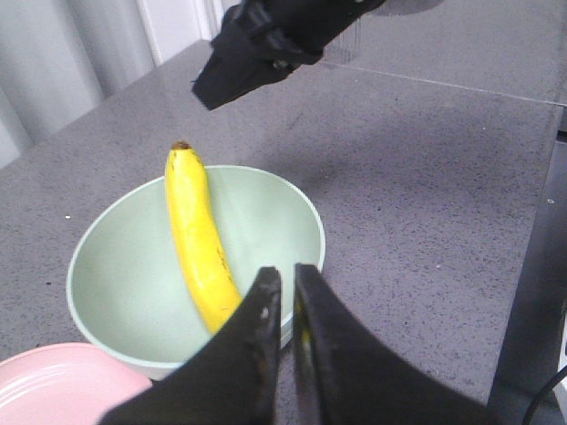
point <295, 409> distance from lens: 35.1 cm
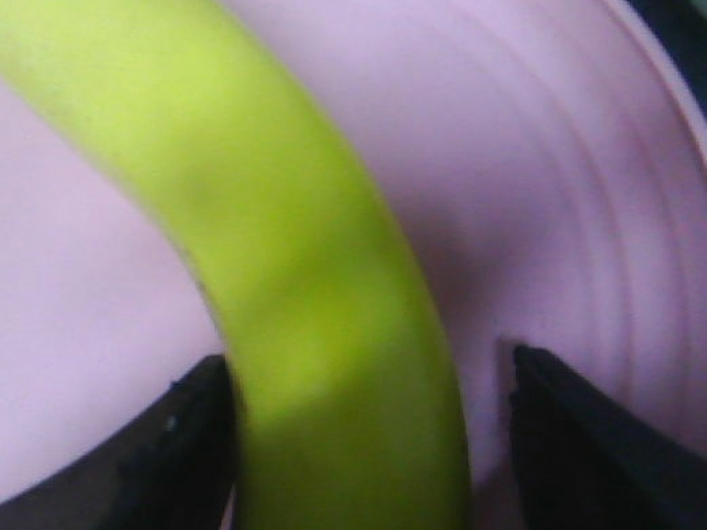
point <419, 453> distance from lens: 9.9 cm
